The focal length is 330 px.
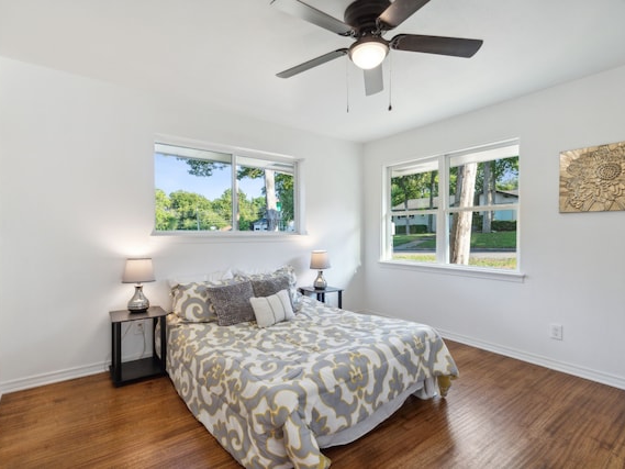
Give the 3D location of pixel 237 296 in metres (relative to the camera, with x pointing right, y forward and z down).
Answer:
(-0.67, 2.95, 0.55)

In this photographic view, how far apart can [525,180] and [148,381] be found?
12.9 feet

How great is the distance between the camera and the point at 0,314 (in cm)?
247

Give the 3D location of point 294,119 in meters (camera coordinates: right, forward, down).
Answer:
(-0.21, 3.86, -1.34)

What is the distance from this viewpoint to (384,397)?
211 cm

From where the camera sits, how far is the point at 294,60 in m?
2.57

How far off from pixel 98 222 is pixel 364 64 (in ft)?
8.36

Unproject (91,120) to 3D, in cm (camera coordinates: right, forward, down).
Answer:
(-194, 284, -100)

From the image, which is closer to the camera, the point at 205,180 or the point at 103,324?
the point at 103,324

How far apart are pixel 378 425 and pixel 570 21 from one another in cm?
284

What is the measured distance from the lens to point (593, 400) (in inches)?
101

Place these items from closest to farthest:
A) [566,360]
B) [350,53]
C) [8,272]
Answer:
[350,53] < [8,272] < [566,360]

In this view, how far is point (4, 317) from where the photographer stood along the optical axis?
97.9 inches

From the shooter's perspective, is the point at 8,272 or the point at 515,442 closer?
the point at 515,442

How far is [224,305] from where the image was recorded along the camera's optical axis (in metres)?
2.85

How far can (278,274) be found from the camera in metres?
3.60

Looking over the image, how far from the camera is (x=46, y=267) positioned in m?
2.65

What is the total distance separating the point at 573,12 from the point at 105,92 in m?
3.52

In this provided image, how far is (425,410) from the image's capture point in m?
2.39

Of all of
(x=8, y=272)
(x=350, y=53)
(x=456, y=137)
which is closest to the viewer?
(x=350, y=53)

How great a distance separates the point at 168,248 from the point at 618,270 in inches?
156

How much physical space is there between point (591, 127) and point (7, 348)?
16.7 ft
